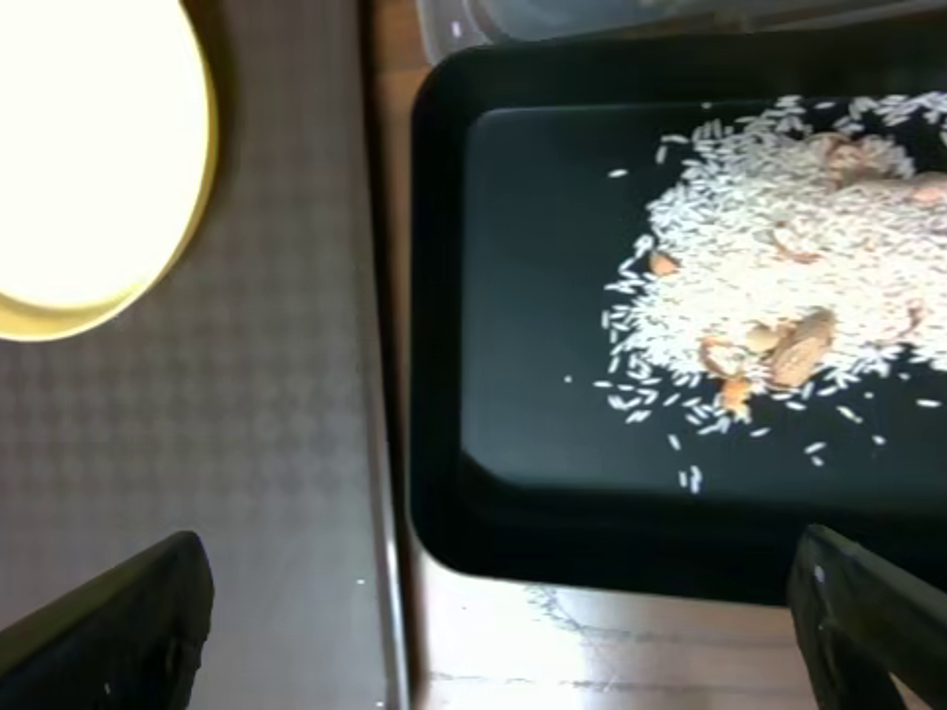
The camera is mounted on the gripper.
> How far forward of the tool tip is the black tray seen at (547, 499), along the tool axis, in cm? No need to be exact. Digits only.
14
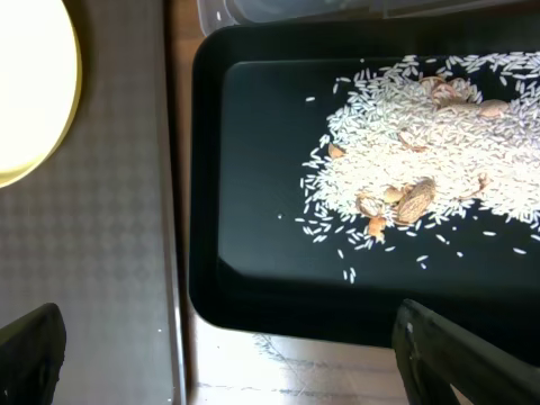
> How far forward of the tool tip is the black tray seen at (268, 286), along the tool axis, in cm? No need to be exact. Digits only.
14
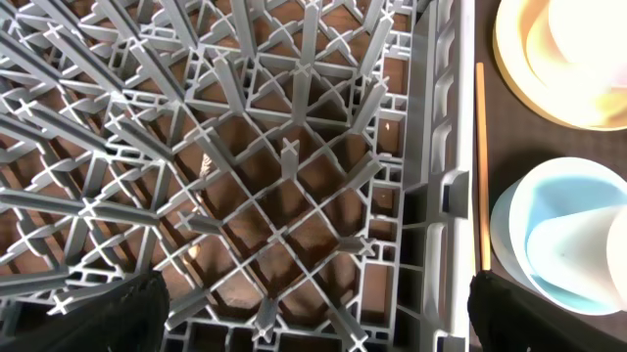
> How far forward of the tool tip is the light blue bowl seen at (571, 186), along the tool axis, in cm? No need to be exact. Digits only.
17
